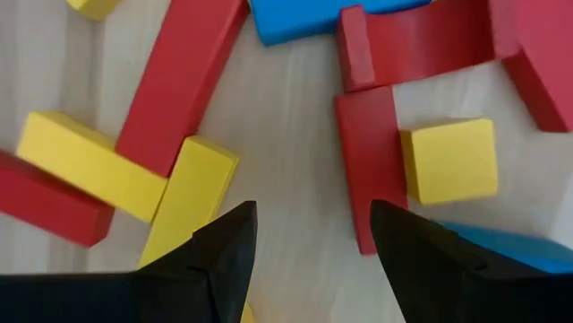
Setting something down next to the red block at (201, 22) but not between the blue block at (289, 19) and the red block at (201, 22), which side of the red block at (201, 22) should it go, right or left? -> left
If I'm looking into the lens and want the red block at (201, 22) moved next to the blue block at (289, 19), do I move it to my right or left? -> left
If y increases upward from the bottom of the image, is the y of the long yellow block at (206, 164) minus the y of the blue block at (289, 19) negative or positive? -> negative
